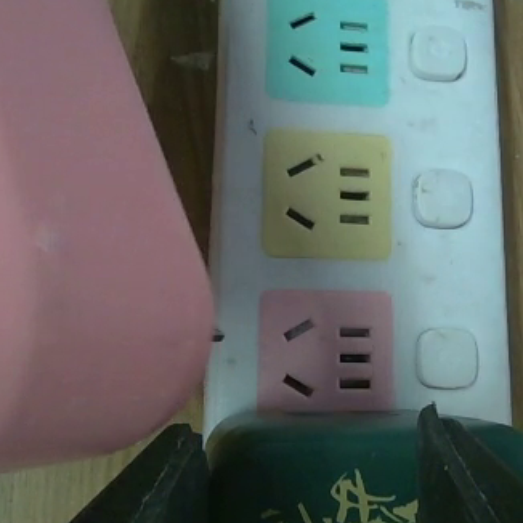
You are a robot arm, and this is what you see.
<question>What's the approach distance from the fingertips to the socket near (348, 215)?</question>
<answer>Looking down the gripper's axis, the fingertips are behind the socket near (348, 215) by 77 mm.</answer>
<question>What distance lies between the dark green block-shaped plug near (318, 496) and the tips of the gripper?</question>
<answer>The Euclidean distance from the gripper fingertips to the dark green block-shaped plug near (318, 496) is 6 mm.</answer>
<question>aligned with the socket near (348, 215) within 30 mm? Return a boolean.</question>
<answer>true</answer>
